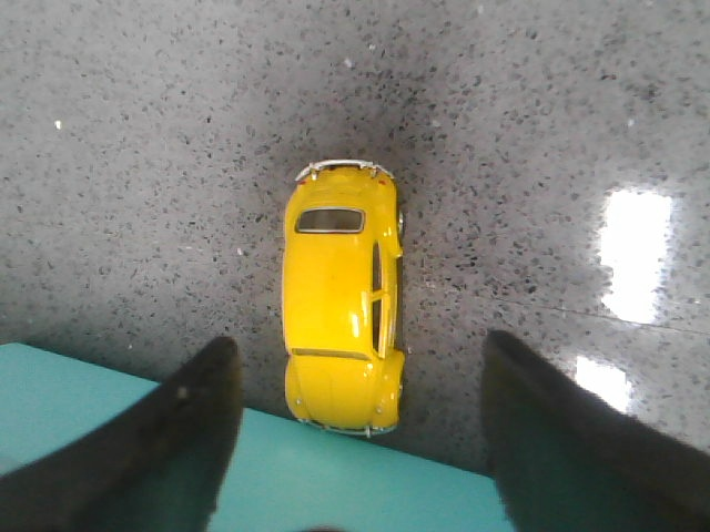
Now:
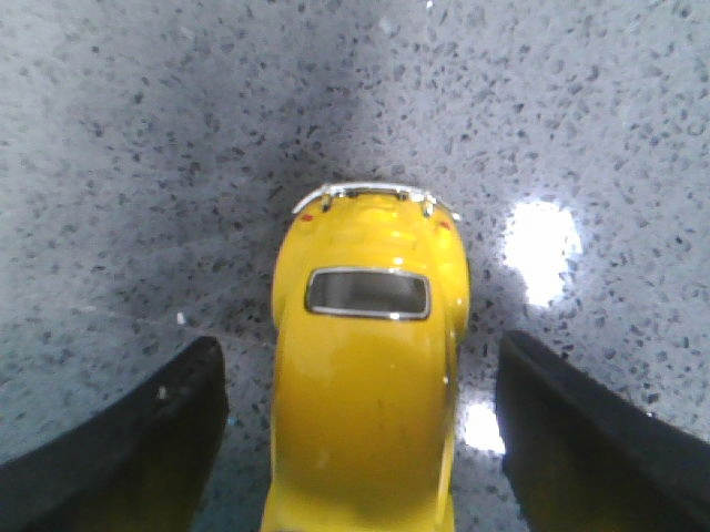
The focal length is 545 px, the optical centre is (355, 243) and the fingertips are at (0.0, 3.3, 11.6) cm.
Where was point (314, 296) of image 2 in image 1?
[300, 224]
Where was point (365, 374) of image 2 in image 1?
[325, 264]
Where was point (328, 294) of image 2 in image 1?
[308, 223]
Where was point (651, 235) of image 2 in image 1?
[523, 182]
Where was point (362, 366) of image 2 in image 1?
[324, 260]
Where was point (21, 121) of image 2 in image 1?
[145, 138]
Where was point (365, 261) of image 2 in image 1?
[329, 203]
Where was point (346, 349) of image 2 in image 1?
[316, 253]
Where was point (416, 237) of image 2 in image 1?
[361, 189]
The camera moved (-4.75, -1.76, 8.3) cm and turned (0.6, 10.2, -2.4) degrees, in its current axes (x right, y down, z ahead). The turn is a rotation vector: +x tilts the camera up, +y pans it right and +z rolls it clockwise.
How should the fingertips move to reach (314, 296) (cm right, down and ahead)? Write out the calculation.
Match in image 1: (300, 224)
Lens distortion: small
Corrected for the turn = (300, 224) rotated by (-0.6, -10.2, 2.4) degrees = (200, 225)
Disparity in x = 200 − 314 = -114 px
Pixels from centre = 200 − 355 = -155 px
Depth = (focal length × move right − pixels from centre × move ahead) ÷ disparity = (545 × (-4.75) − (-155) × 8.3) ÷ (-114) = (-2588.75 − (-1286.5)) ÷ (-114) = -1302.25 ÷ (-114) = 11.4 cm
Right of the camera = (x − centre x) × depth ÷ focal length = (314 − 355) × 11.4 ÷ 545 = -0.9 cm
Down from the camera = (y − centre y) × depth ÷ focal length = (296 − 243) × 11.4 ÷ 545 = 1.1 cm
Offset = (right, down, depth) − fingertips = (-0.9, 1.1, 11.4) − (0.0, 3.3, 11.6) = (-0.9, -2.2, -0.2) cm
Between the fingers? no
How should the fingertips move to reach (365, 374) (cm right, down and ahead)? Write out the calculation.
Match in image 1: (325, 264)
Lens distortion: small
Corrected for the turn = (325, 264) rotated by (-0.6, -10.2, 2.4) degrees = (225, 267)
Disparity in x = 225 − 365 = -140 px
Pixels from centre = 225 − 355 = -130 px
Depth = (focal length × move right − pixels from centre × move ahead) ÷ disparity = (545 × (-4.75) − (-130) × 8.3) ÷ (-140) = (-2588.75 − (-1079)) ÷ (-140) = -1509.75 ÷ (-140) = 10.8 cm
Right of the camera = (x − centre x) × depth ÷ focal length = (365 − 355) × 10.8 ÷ 545 = 0.2 cm
Down from the camera = (y − centre y) × depth ÷ focal length = (374 − 243) × 10.8 ÷ 545 = 2.6 cm
Offset = (right, down, depth) − fingertips = (0.2, 2.6, 10.8) − (0.0, 3.3, 11.6) = (0.2, -0.7, -0.8) cm
Between the fingers? yes
